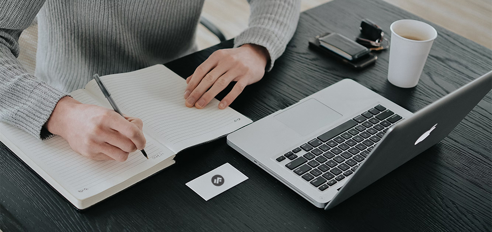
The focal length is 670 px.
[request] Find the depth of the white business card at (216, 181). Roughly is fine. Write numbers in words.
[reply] one thousand thirty-two millimetres
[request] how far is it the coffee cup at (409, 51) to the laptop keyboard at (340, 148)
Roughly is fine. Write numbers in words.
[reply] two hundred sixty-one millimetres
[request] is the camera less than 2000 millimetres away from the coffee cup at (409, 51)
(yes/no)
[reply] yes
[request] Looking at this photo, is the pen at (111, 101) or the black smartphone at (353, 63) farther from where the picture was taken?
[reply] the black smartphone
